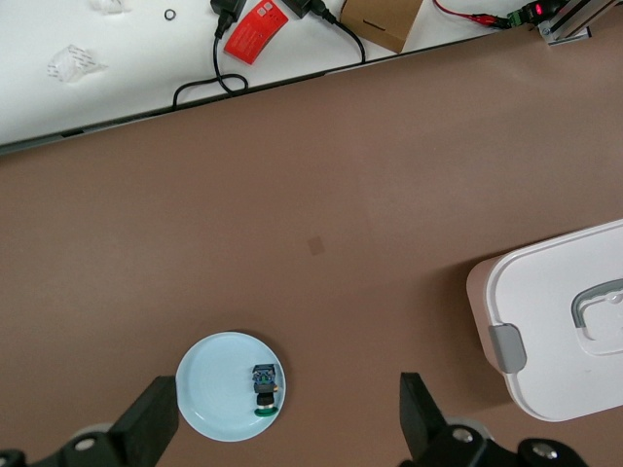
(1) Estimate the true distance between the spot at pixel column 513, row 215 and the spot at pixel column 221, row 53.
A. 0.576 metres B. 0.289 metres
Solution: A
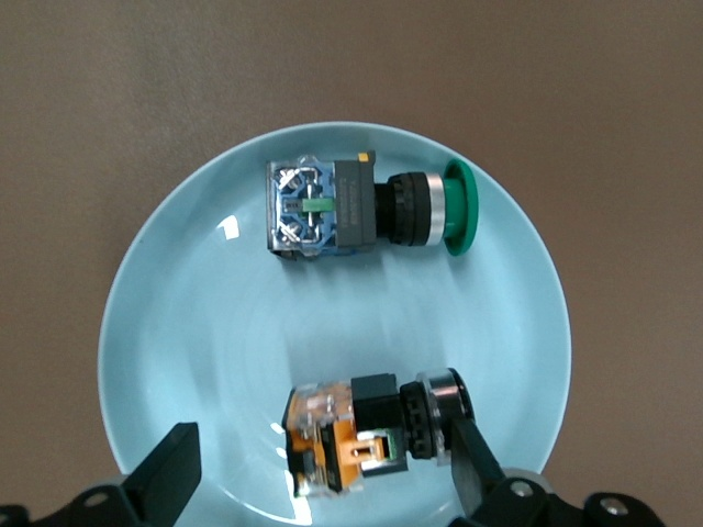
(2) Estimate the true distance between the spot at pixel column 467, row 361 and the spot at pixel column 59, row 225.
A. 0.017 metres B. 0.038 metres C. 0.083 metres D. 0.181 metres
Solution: D
